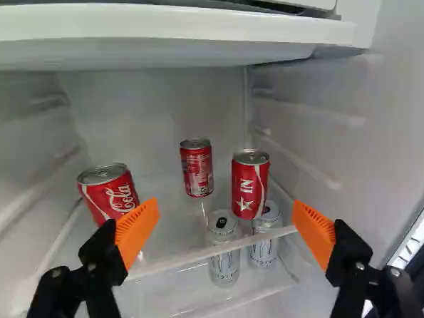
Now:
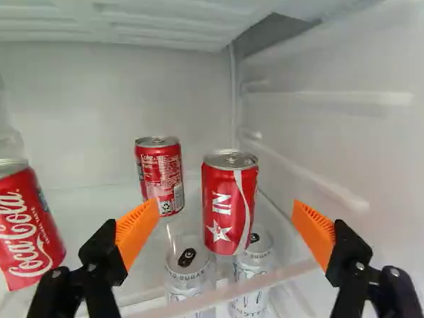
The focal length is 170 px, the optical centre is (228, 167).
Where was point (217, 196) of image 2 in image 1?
[243, 181]
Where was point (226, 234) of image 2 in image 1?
[249, 205]
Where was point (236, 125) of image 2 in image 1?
[248, 121]
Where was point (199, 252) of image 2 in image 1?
[229, 219]
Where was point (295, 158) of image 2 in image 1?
[295, 152]
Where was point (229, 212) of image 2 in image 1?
[251, 191]
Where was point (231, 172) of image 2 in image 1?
[253, 166]
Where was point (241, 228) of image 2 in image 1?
[258, 202]
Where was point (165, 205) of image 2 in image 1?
[202, 189]
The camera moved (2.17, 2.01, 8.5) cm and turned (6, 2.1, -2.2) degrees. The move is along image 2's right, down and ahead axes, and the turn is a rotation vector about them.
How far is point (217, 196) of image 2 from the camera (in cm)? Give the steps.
In image 1: (243, 181)
Lens distortion: small
Without the rotation = (243, 181) rotated by (-6, -2.1, 2.2) degrees = (236, 200)
Disparity in x = 236 − 217 = 19 px
Pixels from centre = 236 − 228 = 8 px
Depth = (focal length × move right − pixels from centre × move ahead) / disparity = (170 × 2.17 − 8 × 8.5) / 19 = (368.9 − 68) / 19 = 300.9 / 19 = 15.8 cm
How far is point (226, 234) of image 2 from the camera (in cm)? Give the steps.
In image 1: (249, 205)
Lens distortion: small
Without the rotation = (249, 205) rotated by (-6, -2.1, 2.2) degrees = (241, 225)
Disparity in x = 241 − 226 = 15 px
Pixels from centre = 241 − 228 = 13 px
Depth = (focal length × move right − pixels from centre × move ahead) / disparity = (170 × 2.17 − 13 × 8.5) / 15 = (368.9 − 110.5) / 15 = 258.4 / 15 = 17.2 cm
